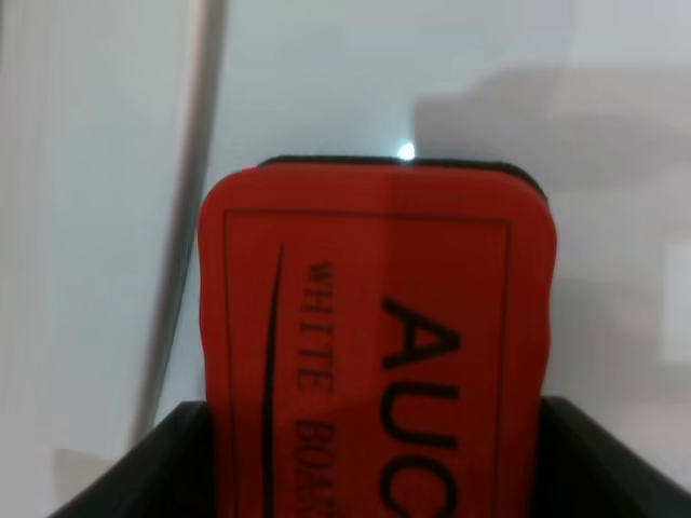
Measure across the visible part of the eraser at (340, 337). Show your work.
Physical size ≈ 4.9 cm
Edges: (202, 337), (549, 337)
Apparent size = 549 - 202 = 347 px
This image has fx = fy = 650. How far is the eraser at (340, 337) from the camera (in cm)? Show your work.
Distance = focal length × physical size / apparent size = 650 × 4.9 / 347 = 9.2 cm
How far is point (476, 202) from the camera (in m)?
0.087
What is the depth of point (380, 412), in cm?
9.4
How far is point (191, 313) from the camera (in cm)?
12.6
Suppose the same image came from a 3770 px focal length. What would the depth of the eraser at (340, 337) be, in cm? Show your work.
Distance = focal length × physical size / apparent size = 3770 × 4.9 / 347 = 53.2 cm
